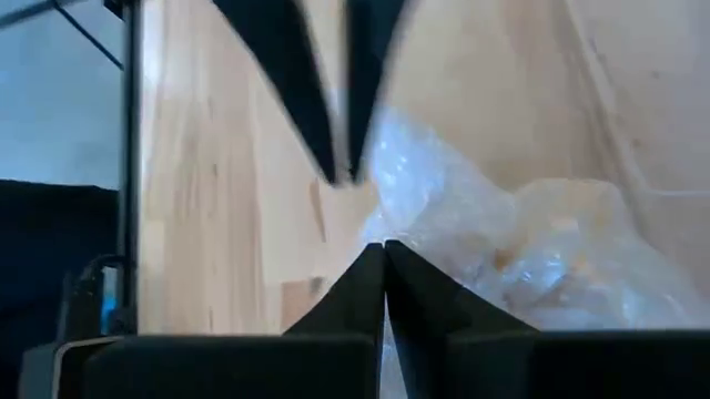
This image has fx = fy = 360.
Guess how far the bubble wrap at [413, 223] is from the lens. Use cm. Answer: 20.6cm
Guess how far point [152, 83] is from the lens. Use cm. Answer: 29.2cm
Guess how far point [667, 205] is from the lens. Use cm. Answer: 18.2cm
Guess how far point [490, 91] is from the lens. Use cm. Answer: 21.9cm
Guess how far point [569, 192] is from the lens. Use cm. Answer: 19.3cm
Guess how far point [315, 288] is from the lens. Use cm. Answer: 21.8cm
